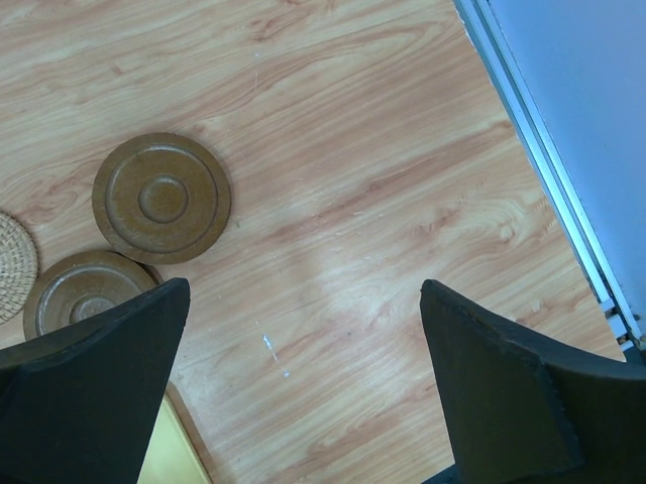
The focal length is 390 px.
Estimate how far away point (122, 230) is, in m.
0.318
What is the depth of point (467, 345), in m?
0.104
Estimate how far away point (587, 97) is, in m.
0.349
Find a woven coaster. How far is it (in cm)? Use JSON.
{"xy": [18, 256], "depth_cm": 31.5}
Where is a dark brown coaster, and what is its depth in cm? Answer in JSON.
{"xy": [163, 192], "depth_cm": 32.4}
